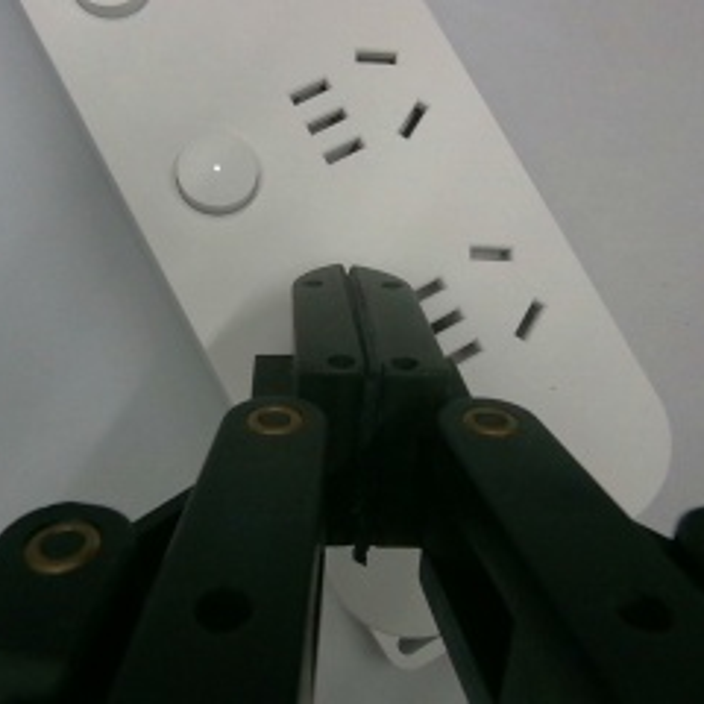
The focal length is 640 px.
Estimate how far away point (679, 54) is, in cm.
15.8
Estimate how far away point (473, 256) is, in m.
0.117
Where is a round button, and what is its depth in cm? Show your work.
Pixel: (215, 174)
Endpoints: (189, 204), (248, 146)
Apparent size = √((248 − 189)² + (204 − 146)²) = 83 px
True size ≈ 1.5 cm
Depth = focal length × true size / apparent size = 640 × 1.5 / 83 = 11.6 cm
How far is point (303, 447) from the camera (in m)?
0.070
